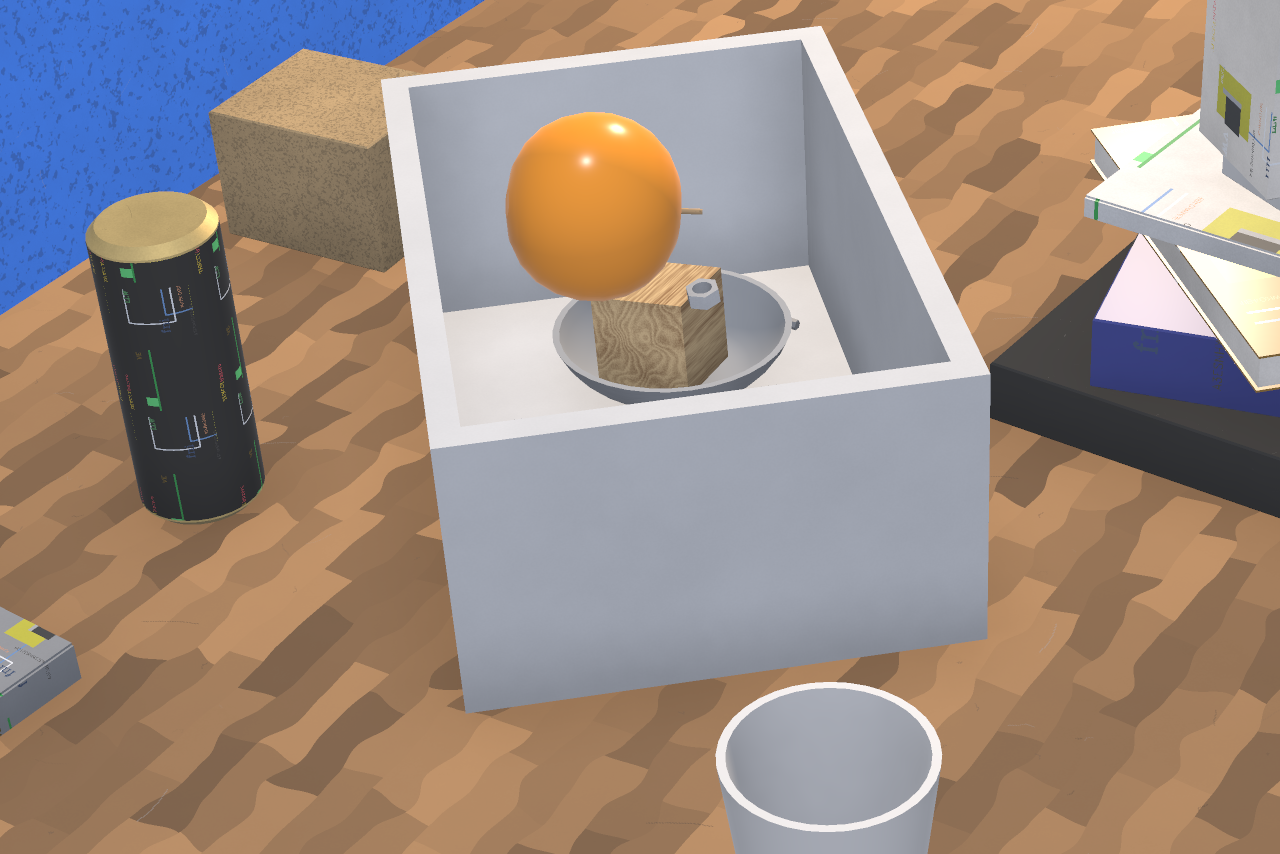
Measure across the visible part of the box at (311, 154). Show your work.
Physical size ≈ 10.1 cm
Endpoints: (292, 248), (333, 55)
Apparent size = sqrt((333 - 292)^2 + (248 - 55)^2) = 197 px
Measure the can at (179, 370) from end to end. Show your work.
Physical size ≈ 14.0 cm
Endpoints: (144, 193), (210, 522)
Apparent size = sqrt((210 - 144)^2 + (522 - 193)^2) = 336 px
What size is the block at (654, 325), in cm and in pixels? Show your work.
Physical size ≈ 5.8 cm
Endpoints: (594, 331), (724, 320)
Apparent size = sqrt((724 - 594)^2 + (331 - 320)^2) = 130 px
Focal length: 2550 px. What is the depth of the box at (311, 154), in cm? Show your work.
Distance from the camera = focal length * physical size / apparent size = 2550 * 10.1 / 197 = 130.7 cm
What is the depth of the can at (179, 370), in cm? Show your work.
Distance from the camera = focal length * physical size / apparent size = 2550 * 14.0 / 336 = 106.2 cm
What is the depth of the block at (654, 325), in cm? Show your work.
Distance from the camera = focal length * physical size / apparent size = 2550 * 5.8 / 130 = 113.8 cm
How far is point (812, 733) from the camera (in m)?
0.822
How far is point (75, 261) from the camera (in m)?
1.572
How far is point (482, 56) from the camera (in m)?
1.429
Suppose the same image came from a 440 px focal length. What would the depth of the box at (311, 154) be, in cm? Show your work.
Distance from the camera = focal length * physical size / apparent size = 440 * 10.1 / 197 = 22.6 cm
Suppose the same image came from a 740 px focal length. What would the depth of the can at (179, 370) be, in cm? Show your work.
Distance from the camera = focal length * physical size / apparent size = 740 * 14.0 / 336 = 30.8 cm
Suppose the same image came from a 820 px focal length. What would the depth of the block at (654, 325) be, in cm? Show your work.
Distance from the camera = focal length * physical size / apparent size = 820 * 5.8 / 130 = 36.6 cm
